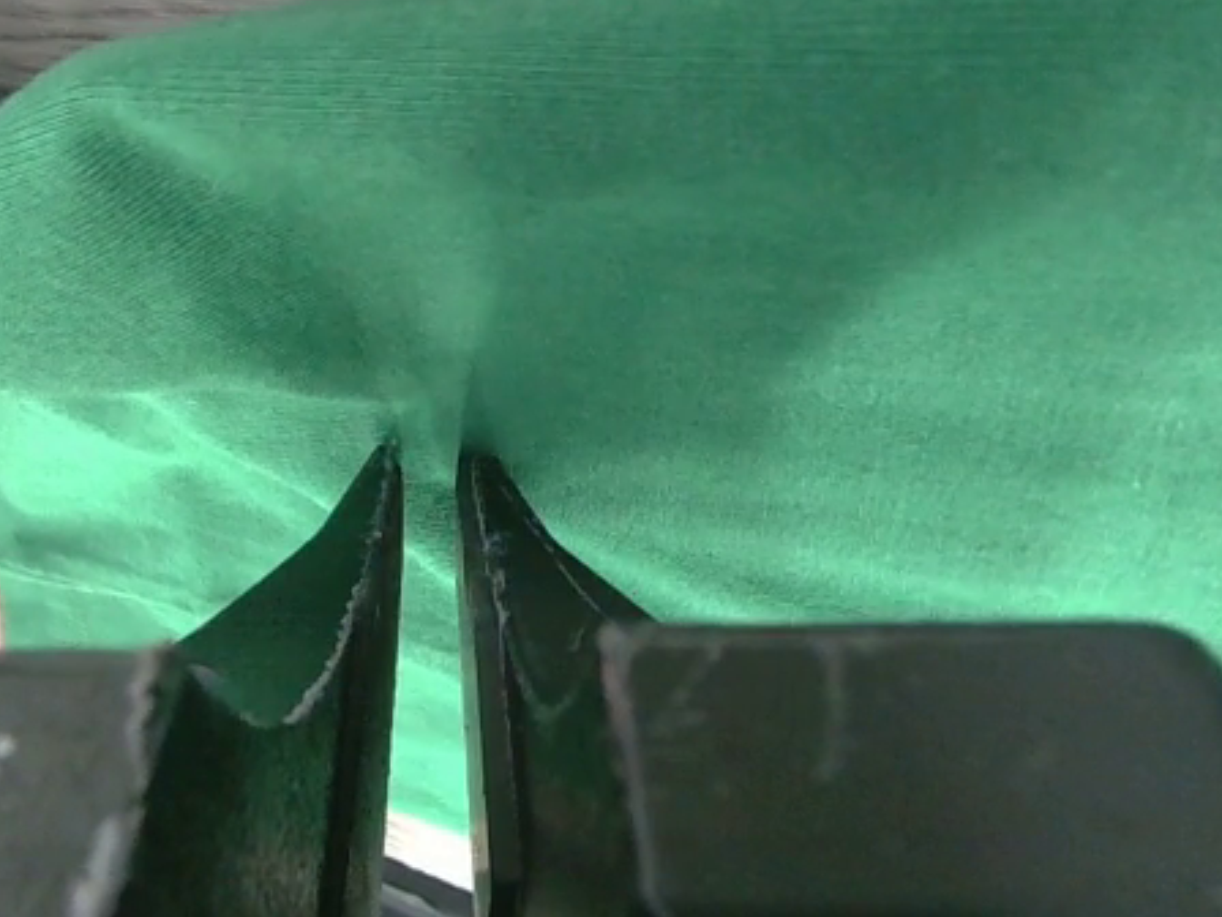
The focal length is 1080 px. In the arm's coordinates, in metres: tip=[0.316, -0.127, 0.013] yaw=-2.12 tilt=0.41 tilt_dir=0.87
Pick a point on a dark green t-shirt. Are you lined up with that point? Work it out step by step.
Dark green t-shirt: pixel (814, 225)
Going straight down, the gripper lands at: (436, 470)
Error right in the picture ≈ 0.038 m
Error up in the picture ≈ 0.061 m
Picture right, in the arm's axes = (cos(yaw), sin(yaw)) = (cos(-2.12), sin(-2.12)) = (-0.522, -0.853)
Picture up, in the arm's axes = (-sin(yaw), cos(yaw)) = (0.853, -0.522)
Move = error right · picture right + error up · picture up = 0.038 · (-0.522, -0.853) + 0.061 · (0.853, -0.522) = (0.032, -0.064) m
Target = tip + move = (0.316, -0.127) + (0.032, -0.064) = (0.348, -0.191) m
Length of the move = √(0.032² + (-0.064)²) = 0.072 m
Lined up (within 0.02 m)? 0.072 ≥ 0.02, so no
